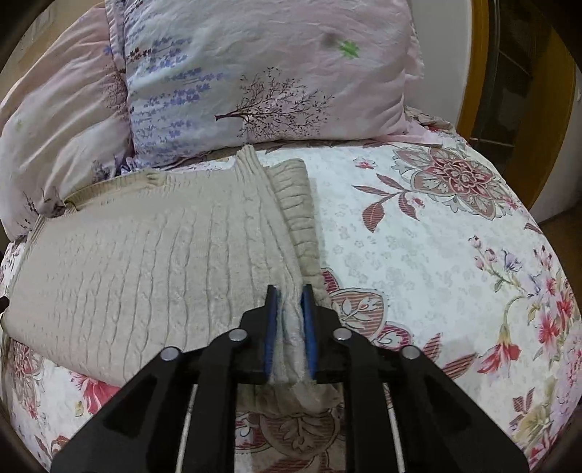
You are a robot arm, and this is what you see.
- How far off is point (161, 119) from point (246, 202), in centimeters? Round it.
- Somewhere around 19 centimeters.
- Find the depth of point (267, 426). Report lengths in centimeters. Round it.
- Its depth is about 9 centimeters.
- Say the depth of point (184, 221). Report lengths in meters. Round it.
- Around 0.17 meters.
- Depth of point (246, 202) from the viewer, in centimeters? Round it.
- Looks like 17 centimeters.
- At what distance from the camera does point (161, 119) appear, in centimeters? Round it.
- The depth is 22 centimeters.
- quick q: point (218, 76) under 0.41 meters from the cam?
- yes
